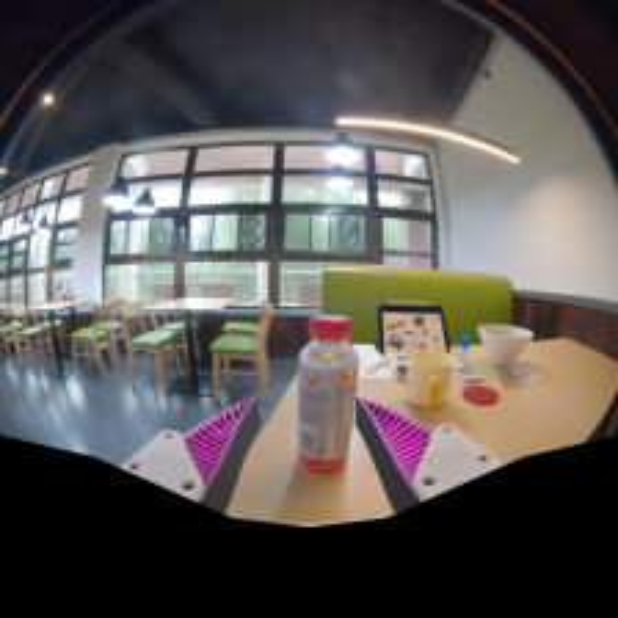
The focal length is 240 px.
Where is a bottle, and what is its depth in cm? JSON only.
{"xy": [326, 395], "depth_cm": 22.0}
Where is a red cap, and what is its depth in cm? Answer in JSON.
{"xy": [329, 329], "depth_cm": 22.8}
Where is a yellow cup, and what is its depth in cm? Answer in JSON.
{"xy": [429, 379], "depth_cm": 36.8}
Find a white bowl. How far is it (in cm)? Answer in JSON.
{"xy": [503, 346], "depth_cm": 48.1}
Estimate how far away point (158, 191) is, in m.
2.686
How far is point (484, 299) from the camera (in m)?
1.232
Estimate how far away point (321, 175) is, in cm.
296.2
